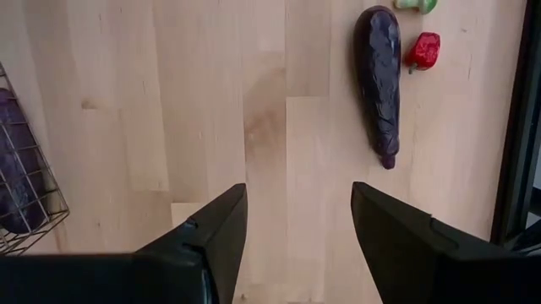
- Tell me the width of the small red pepper in the real world.
- 26 mm
- Camera-wise, the small red pepper or the dark eggplant at pixel (23, 202), which is closer?
- the small red pepper
